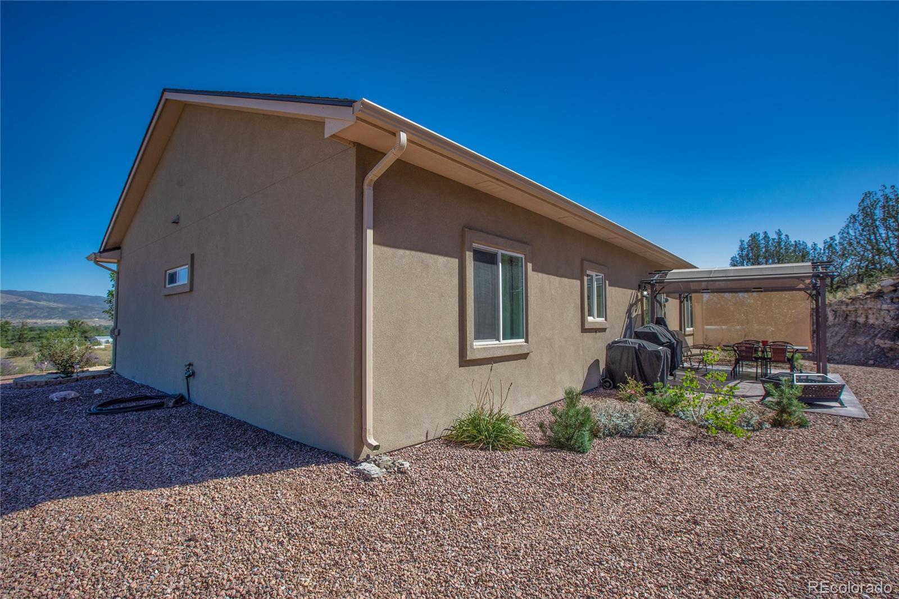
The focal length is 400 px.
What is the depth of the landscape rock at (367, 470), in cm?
383.7
